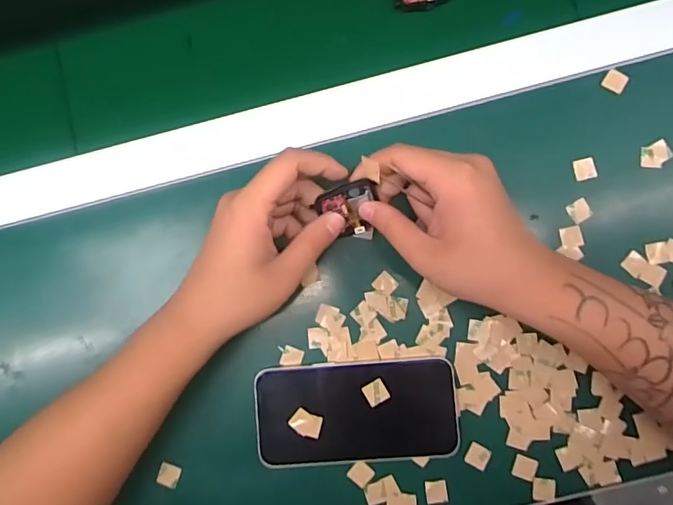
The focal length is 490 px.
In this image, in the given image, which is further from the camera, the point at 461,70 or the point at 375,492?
the point at 461,70

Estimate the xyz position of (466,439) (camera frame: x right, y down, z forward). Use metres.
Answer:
(0.096, 0.139, 0.369)

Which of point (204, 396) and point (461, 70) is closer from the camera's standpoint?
point (204, 396)

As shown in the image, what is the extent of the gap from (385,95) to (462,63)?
8.3 centimetres

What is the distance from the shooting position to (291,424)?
0.36 m

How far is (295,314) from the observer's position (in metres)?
0.37

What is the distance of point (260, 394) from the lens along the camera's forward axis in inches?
14.20

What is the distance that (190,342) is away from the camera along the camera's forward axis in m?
0.30

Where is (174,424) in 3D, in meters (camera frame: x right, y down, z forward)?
(-0.125, 0.133, 0.375)

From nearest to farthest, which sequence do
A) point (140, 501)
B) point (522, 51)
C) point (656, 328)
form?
1. point (656, 328)
2. point (140, 501)
3. point (522, 51)

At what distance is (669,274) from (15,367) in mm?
506

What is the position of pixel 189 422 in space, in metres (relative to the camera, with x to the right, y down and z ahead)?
(-0.114, 0.132, 0.377)

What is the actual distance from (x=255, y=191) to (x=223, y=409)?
183 millimetres

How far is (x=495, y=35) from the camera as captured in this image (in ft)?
1.26

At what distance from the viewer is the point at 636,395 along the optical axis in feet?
1.06

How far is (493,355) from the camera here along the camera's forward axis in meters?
0.37

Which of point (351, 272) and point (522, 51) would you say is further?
point (522, 51)

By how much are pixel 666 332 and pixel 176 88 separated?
1.286ft

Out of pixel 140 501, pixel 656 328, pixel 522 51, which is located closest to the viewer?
pixel 656 328

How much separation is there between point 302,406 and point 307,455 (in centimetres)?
3.6

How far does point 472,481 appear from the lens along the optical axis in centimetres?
36.8

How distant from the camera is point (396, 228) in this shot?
32.1 cm

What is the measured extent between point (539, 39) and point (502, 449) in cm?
35.7
